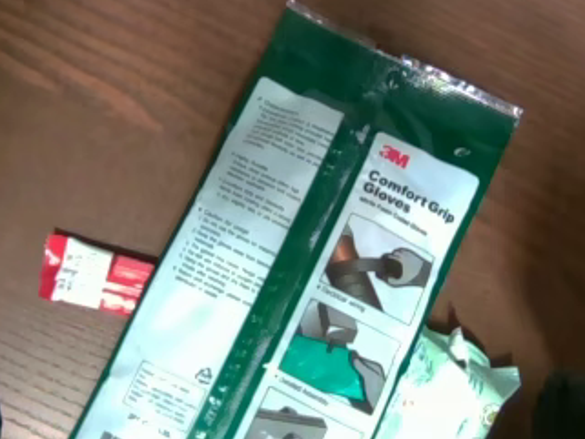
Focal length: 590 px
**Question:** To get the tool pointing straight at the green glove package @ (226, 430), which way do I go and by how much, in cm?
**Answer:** left: 1.6; down: 15.5

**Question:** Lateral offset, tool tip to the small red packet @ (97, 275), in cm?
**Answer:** left: 8.4

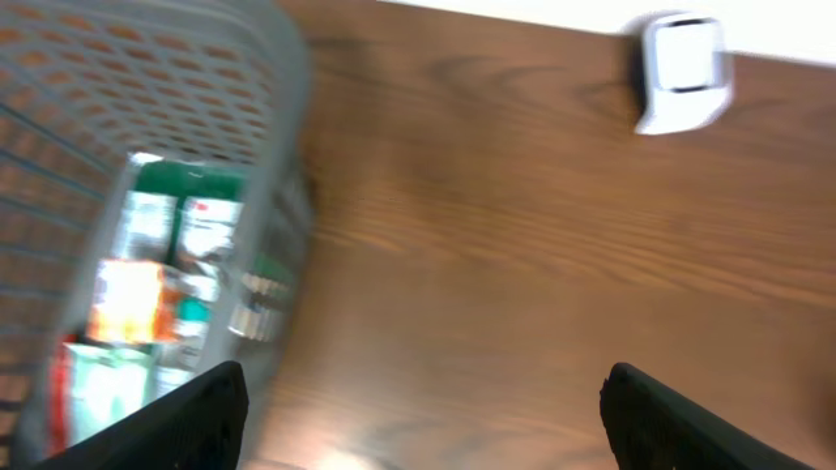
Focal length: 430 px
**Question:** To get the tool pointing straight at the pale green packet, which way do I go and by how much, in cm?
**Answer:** left: 29.6; down: 23.3

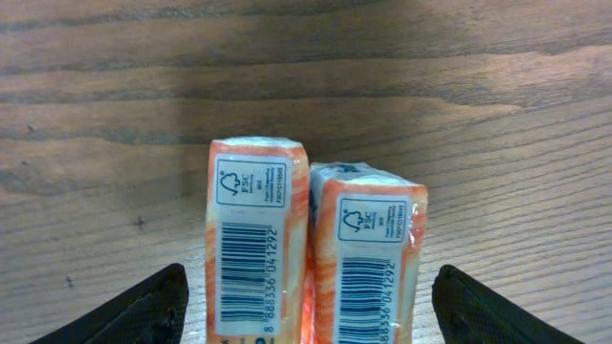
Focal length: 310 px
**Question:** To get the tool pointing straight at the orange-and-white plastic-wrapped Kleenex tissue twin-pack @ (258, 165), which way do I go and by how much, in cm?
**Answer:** left: 1.0; up: 4.3

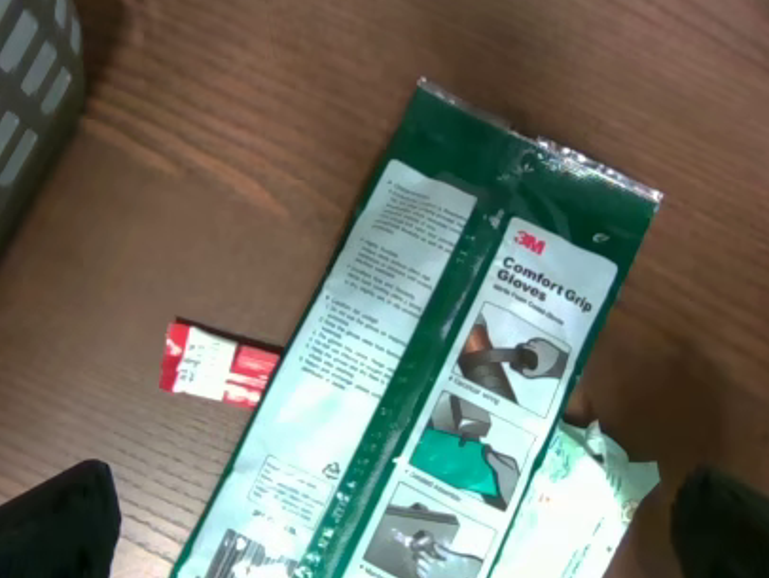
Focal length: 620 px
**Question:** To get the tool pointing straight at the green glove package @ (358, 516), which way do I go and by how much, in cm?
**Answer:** left: 1.4; down: 15.1

